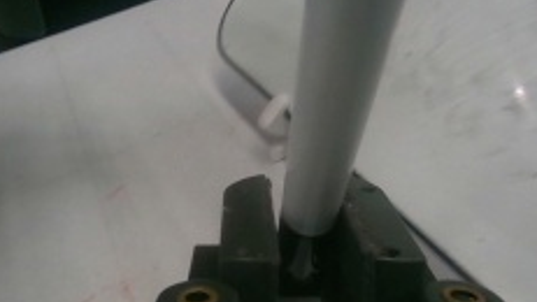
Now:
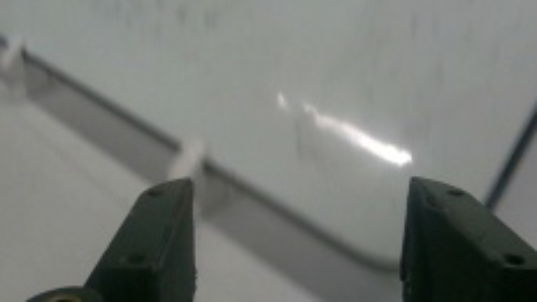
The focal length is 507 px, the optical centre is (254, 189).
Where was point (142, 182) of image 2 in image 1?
out of view
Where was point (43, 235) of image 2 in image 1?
out of view
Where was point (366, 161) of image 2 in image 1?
out of view
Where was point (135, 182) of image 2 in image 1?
out of view
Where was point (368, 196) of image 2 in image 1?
out of view
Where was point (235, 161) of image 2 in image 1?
out of view
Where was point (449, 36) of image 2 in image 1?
out of view
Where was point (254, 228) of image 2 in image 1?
out of view
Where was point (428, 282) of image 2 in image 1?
on the gripper
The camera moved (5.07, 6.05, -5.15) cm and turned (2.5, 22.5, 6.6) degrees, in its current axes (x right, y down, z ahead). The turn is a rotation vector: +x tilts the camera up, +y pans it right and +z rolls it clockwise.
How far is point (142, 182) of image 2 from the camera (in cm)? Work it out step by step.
In image 1: out of view, so can't triangulate
Estimated depth ≈ 26.7 cm
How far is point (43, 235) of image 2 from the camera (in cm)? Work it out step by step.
In image 1: out of view, so can't triangulate
Estimated depth ≈ 24.2 cm
